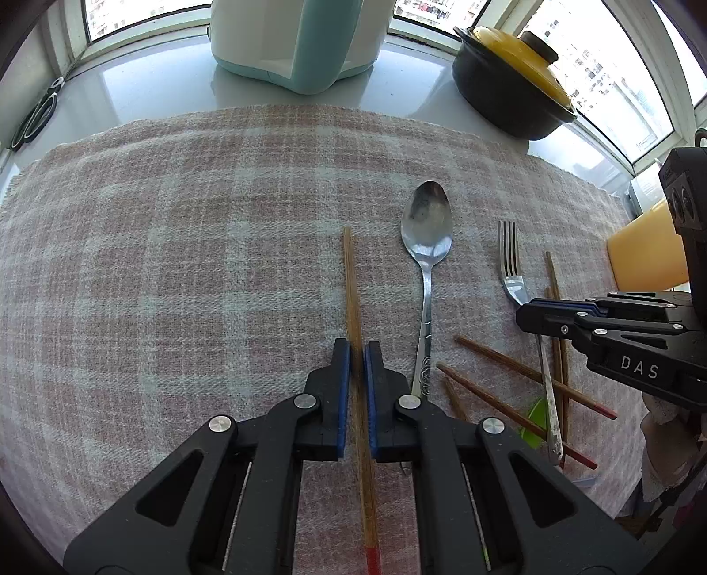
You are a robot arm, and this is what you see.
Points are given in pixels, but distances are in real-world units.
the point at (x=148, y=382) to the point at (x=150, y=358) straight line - 0.5 inches
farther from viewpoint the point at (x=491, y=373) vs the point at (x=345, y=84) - The point at (x=345, y=84)
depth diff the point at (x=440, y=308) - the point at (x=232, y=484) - 3.8 inches
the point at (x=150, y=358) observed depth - 3.9 inches
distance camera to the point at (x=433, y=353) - 5.4 inches
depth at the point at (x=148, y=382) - 3.8 inches
